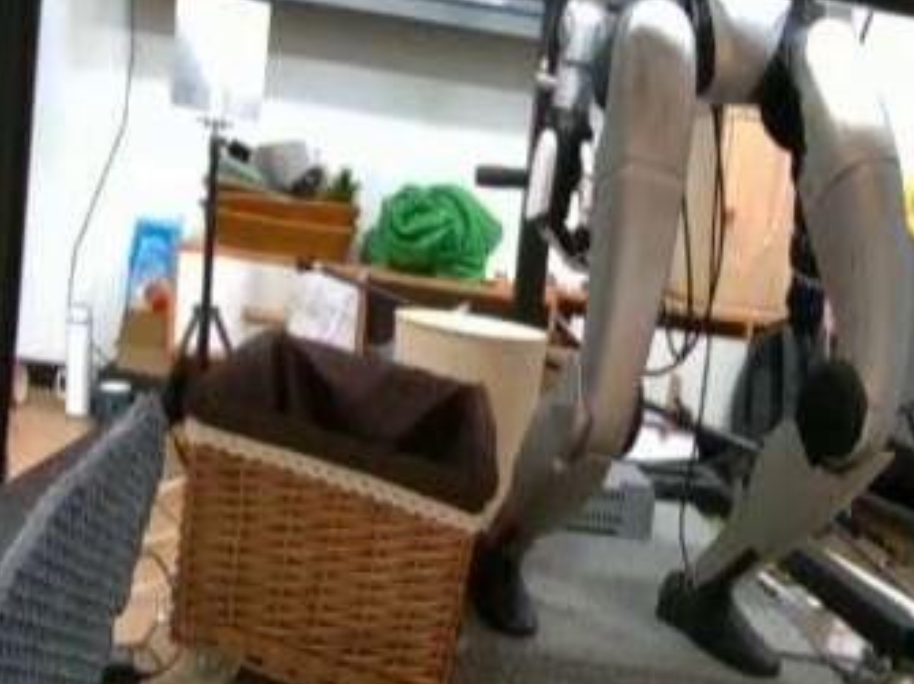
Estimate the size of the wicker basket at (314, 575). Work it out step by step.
True size: about 29.5 cm
Endpoints: (180, 531), (460, 624)
Size in the image = sqrt((460 - 180)^2 + (624 - 531)^2) = 295 px
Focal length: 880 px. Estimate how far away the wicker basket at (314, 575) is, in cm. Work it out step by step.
Distance from the camera = focal length * true size / size in the image = 880 * 29.5 / 295 = 88.0 cm
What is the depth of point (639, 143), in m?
0.96
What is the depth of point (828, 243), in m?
1.03
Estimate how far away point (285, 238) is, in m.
2.24
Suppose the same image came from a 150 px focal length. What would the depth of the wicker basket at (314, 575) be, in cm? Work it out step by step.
Distance from the camera = focal length * true size / size in the image = 150 * 29.5 / 295 = 15.0 cm
